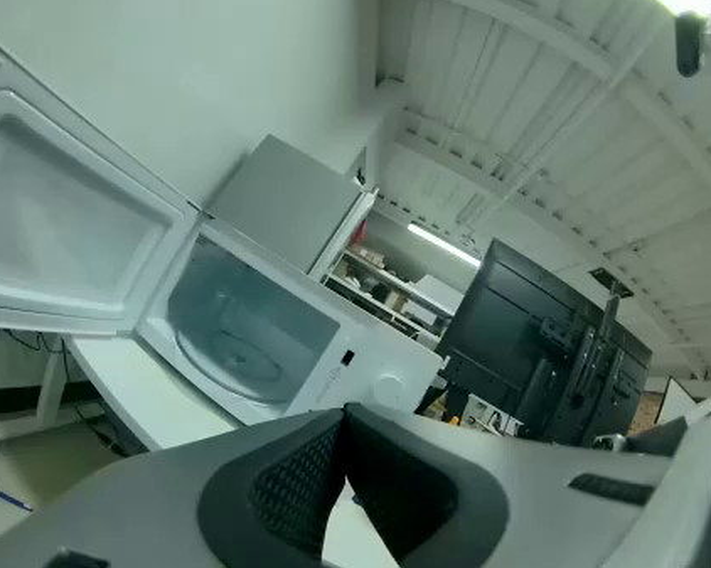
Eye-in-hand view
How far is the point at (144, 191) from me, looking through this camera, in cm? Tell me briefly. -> The camera sees the point at (144, 191) at a depth of 25.0 centimetres.
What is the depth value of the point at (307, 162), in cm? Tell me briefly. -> The camera sees the point at (307, 162) at a depth of 102.6 centimetres.
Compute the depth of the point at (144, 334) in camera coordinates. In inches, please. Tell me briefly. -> The point at (144, 334) sits 13.4 inches from the camera.
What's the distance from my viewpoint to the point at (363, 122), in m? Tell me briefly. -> Seen from the camera, the point at (363, 122) lies at a depth of 1.843 metres.
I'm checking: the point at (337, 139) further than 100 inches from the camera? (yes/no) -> No
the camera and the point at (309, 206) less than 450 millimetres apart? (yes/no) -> No
